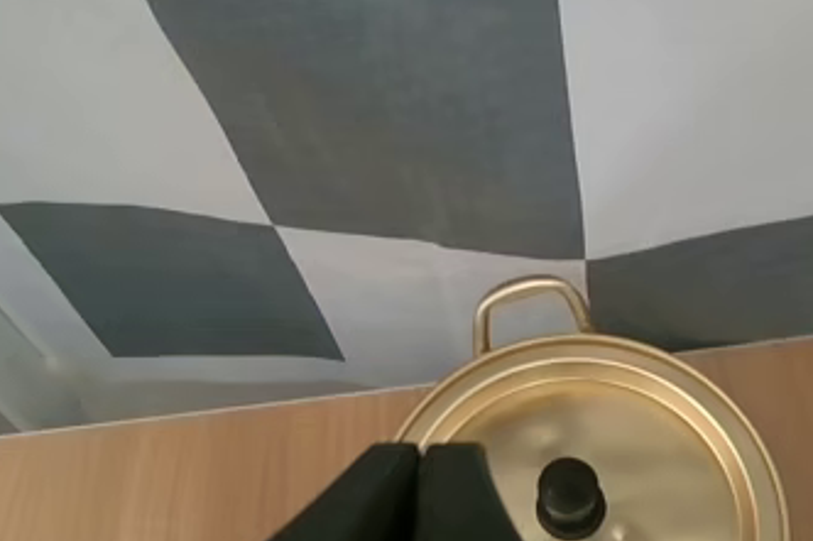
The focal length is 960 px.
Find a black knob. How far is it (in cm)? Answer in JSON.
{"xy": [569, 507], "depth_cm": 37.2}
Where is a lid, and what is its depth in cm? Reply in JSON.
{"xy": [640, 490], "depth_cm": 39.4}
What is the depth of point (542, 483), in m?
0.377
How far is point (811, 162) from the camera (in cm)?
45.1
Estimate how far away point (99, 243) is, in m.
0.515
